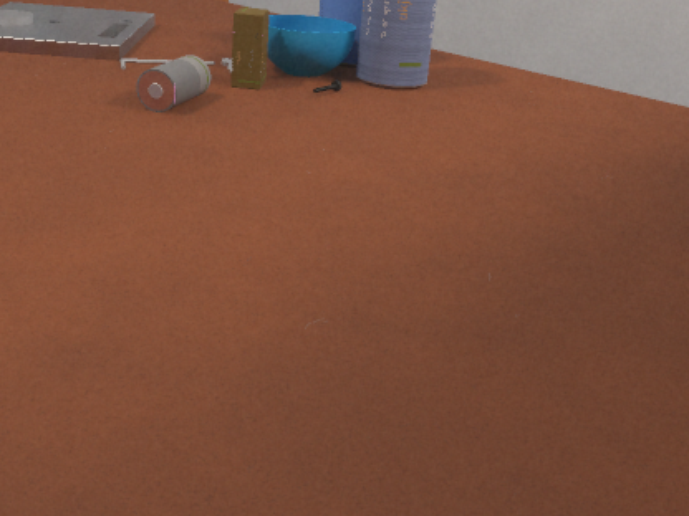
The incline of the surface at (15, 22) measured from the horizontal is 9°.
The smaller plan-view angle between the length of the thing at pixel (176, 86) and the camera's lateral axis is 73°.
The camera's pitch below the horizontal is 24°.
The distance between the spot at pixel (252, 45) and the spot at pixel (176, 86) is 4.3 in.
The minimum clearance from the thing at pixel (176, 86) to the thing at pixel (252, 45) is 1.7 in.
